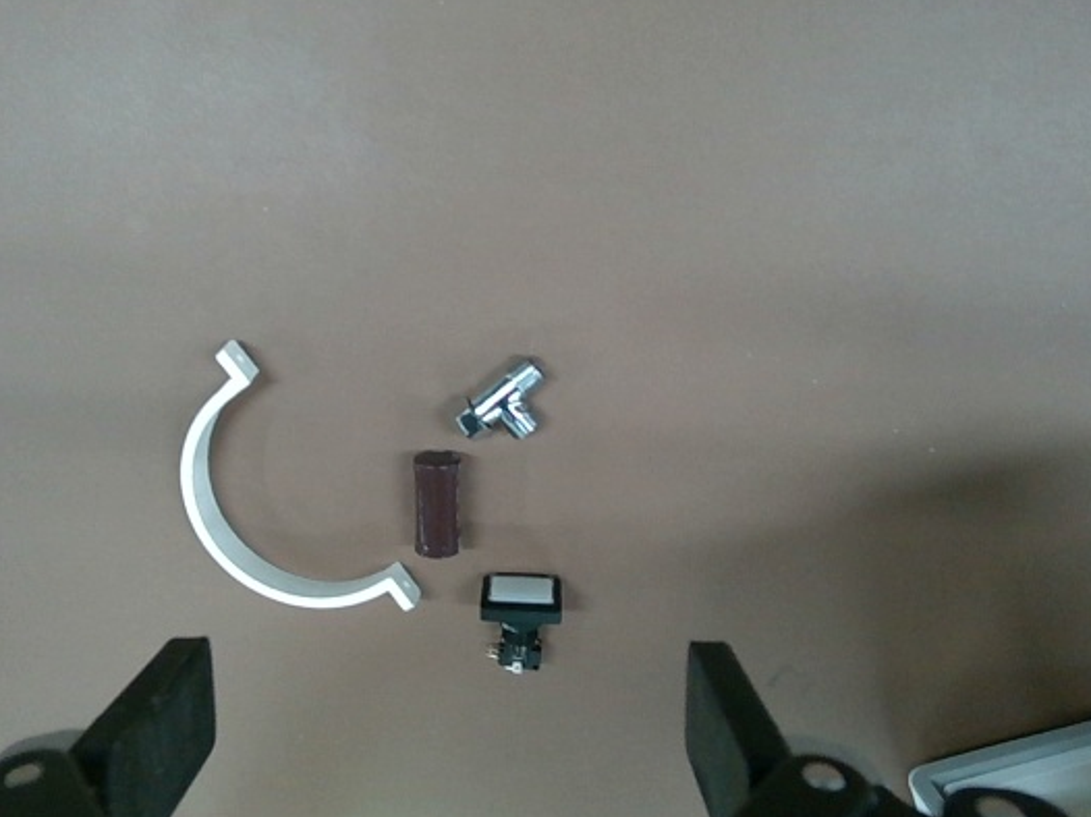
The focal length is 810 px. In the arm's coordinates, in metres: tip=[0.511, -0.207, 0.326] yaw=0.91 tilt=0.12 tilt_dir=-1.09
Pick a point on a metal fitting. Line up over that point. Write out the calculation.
Metal fitting: pixel (505, 403)
Where the gripper would land: (510, 382)
Offset right in the image ≈ -0.002 m
Offset up in the image ≈ -0.012 m
Image right, in the arm's axes = (cos(yaw), sin(yaw)) = (cos(0.91), sin(0.91)) = (0.614, 0.790)
Image up, in the arm's axes = (-sin(yaw), cos(yaw)) = (-0.790, 0.614)
Move = offset right * image right + offset up * image up = -0.002 * (0.614, 0.790) + (-0.012) * (-0.790, 0.614) = (0.008, -0.009) m
Goal = tip + move = (0.511, -0.207) + (0.008, -0.009) = (0.519, -0.216) m
Length of the move = sqrt(0.008^2 + (-0.009)^2) = 0.012 m
Lined up before the move (within 0.02 m)? 0.012 < 0.02, so yes
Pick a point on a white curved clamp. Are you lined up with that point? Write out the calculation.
White curved clamp: pixel (235, 540)
Where the gripper would land: (510, 382)
Offset right in the image ≈ -0.180 m
Offset up in the image ≈ -0.107 m
Image right, in the arm's axes = (cos(yaw), sin(yaw)) = (cos(0.91), sin(0.91)) = (0.614, 0.790)
Image up, in the arm's axes = (-sin(yaw), cos(yaw)) = (-0.790, 0.614)
Move = offset right * image right + offset up * image up = -0.180 * (0.614, 0.790) + (-0.107) * (-0.790, 0.614) = (-0.026, -0.208) m
Goal = tip + move = (0.511, -0.207) + (-0.026, -0.208) = (0.485, -0.415) m
Length of the move = sqrt((-0.026)^2 + (-0.208)^2) = 0.210 m
Lined up (within 0.02 m)? 0.210 >= 0.02, so no
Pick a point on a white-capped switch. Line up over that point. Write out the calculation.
White-capped switch: pixel (521, 606)
Where the gripper would land: (510, 382)
Offset right in the image ≈ 0.006 m
Offset up in the image ≈ -0.138 m
Image right, in the arm's axes = (cos(yaw), sin(yaw)) = (cos(0.91), sin(0.91)) = (0.614, 0.790)
Image up, in the arm's axes = (-sin(yaw), cos(yaw)) = (-0.790, 0.614)
Move = offset right * image right + offset up * image up = 0.006 * (0.614, 0.790) + (-0.138) * (-0.790, 0.614) = (0.113, -0.080) m
Goal = tip + move = (0.511, -0.207) + (0.113, -0.080) = (0.624, -0.287) m
Length of the move = sqrt(0.113^2 + (-0.080)^2) = 0.138 m
Lined up before the move (within 0.02 m)? 0.138 >= 0.02, so no
